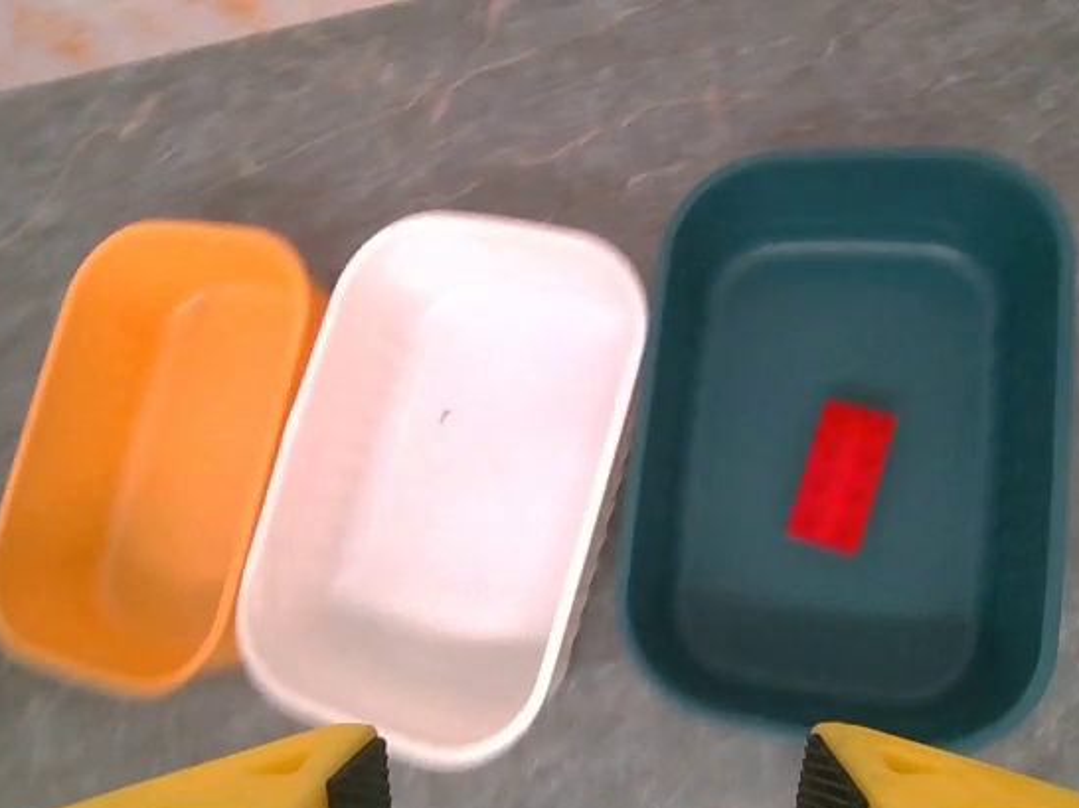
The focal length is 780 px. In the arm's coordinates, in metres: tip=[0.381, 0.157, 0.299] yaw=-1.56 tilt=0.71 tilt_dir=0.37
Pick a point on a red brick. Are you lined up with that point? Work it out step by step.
Red brick: pixel (840, 475)
Going straight down, the gripper lands at: (767, 660)
Gap right in the image ≈ 0.037 m
Gap up in the image ≈ 0.083 m
Image right, in the arm's axes = (cos(yaw), sin(yaw)) = (cos(-1.56), sin(-1.56)) = (0.011, -1.000)
Image up, in the arm's axes = (-sin(yaw), cos(yaw)) = (1.000, 0.011)
Move = gap right · image right + gap up · image up = 0.037 · (0.011, -1.000) + 0.083 · (1.000, 0.011) = (0.083, -0.036) m
Goal = tip + move = (0.381, 0.157) + (0.083, -0.036) = (0.464, 0.121) m
Distance to move = √(0.083² + (-0.036)²) = 0.090 m
Lined up (within 0.02 m)? 0.090 ≥ 0.02, so no
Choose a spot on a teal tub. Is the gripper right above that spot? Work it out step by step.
Teal tub: pixel (850, 198)
Going straight down, the gripper lands at: (767, 660)
Gap right in the image ≈ 0.048 m
Gap up in the image ≈ 0.206 m
Image right, in the arm's axes = (cos(yaw), sin(yaw)) = (cos(-1.56), sin(-1.56)) = (0.011, -1.000)
Image up, in the arm's axes = (-sin(yaw), cos(yaw)) = (1.000, 0.011)
Move = gap right · image right + gap up · image up = 0.048 · (0.011, -1.000) + 0.206 · (1.000, 0.011) = (0.207, -0.046) m
Goal = tip + move = (0.381, 0.157) + (0.207, -0.046) = (0.588, 0.111) m
Distance to move = √(0.207² + (-0.046)²) = 0.212 m
Lined up (within 0.02 m)? 0.212 ≥ 0.02, so no
